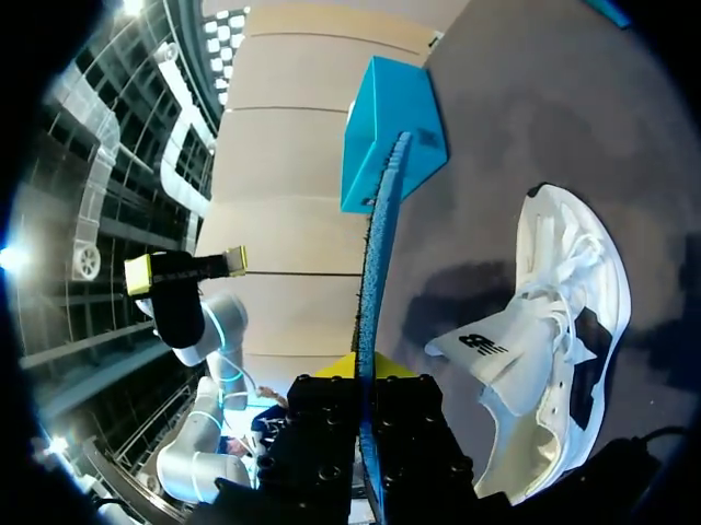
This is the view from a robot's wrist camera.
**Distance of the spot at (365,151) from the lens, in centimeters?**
around 72.5 cm

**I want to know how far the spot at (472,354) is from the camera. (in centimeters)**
around 9.4 cm

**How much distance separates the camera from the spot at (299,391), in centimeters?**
around 6.6 cm

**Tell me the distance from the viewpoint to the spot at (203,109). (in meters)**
around 3.789 m

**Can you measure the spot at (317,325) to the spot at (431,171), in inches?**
around 61.6 in

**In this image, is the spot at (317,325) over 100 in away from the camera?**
no

